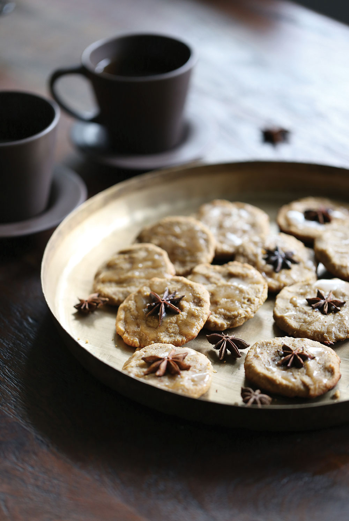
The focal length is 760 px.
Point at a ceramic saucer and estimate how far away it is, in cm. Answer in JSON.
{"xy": [149, 161], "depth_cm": 61.6}
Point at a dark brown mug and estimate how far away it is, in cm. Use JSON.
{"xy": [136, 90], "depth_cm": 58.4}
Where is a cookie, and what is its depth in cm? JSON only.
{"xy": [171, 322], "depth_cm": 47.2}
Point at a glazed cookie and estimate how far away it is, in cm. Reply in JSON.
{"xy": [292, 366], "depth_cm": 44.3}
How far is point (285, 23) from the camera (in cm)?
81.3
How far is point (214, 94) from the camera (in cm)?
72.1
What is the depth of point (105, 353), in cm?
46.7
